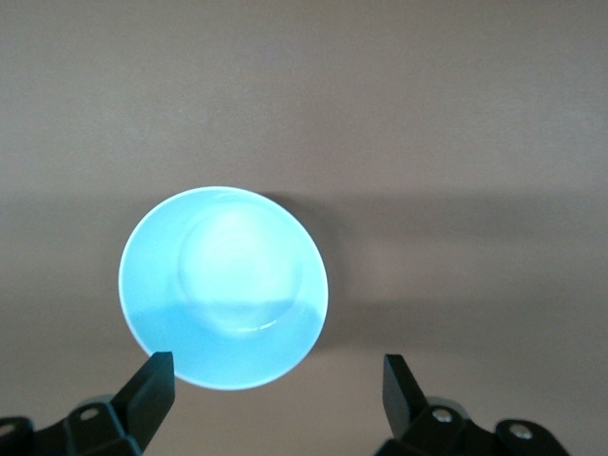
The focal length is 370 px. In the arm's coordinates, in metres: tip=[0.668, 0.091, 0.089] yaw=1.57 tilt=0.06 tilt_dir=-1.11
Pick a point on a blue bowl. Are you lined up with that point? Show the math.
Blue bowl: pixel (222, 277)
Spot straight below the gripper: (295, 305)
Offset right in the image ~ -0.049 m
Offset up in the image ~ 0.016 m
Image right, in the arm's axes = (cos(yaw), sin(yaw)) = (cos(1.57), sin(1.57)) = (0.001, 1.000)
Image up, in the arm's axes = (-sin(yaw), cos(yaw)) = (-1.000, 0.001)
Move = offset right * image right + offset up * image up = -0.049 * (0.001, 1.000) + 0.016 * (-1.000, 0.001) = (-0.016, -0.049) m
New position = tip + move = (0.668, 0.091) + (-0.016, -0.049) = (0.652, 0.042) m
Distance to move = sqrt((-0.016)**2 + (-0.049)**2) = 0.052 m
Lined up (within 0.02 m)? 0.052 >= 0.02, so no
